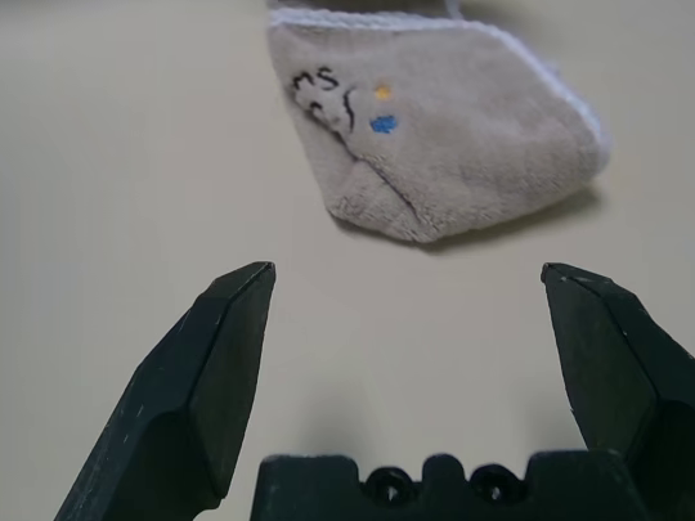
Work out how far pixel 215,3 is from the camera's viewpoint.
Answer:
around 30.2 cm
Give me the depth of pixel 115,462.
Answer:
around 6.9 cm
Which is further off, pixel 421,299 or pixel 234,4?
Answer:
pixel 234,4
